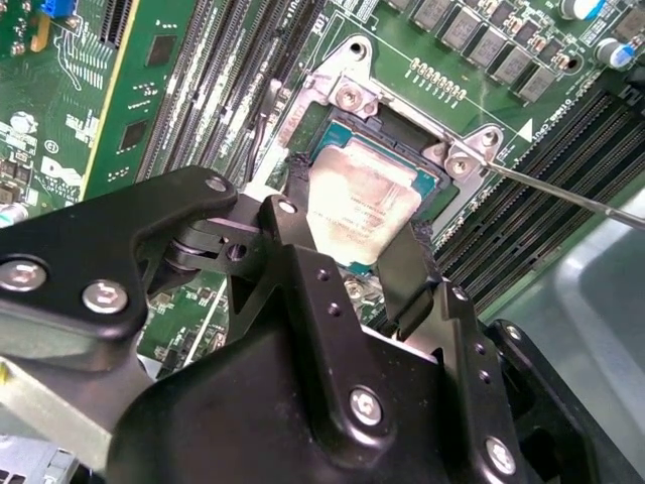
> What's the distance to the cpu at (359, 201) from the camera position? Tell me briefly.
I'd say 149 millimetres.
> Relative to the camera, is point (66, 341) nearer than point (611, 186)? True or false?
True
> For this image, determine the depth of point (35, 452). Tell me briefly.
Roughly 216 millimetres from the viewpoint.
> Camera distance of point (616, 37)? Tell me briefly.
122 millimetres from the camera.
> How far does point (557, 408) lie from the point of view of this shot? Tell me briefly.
The depth is 93 millimetres.
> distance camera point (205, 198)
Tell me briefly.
Depth: 98 millimetres.
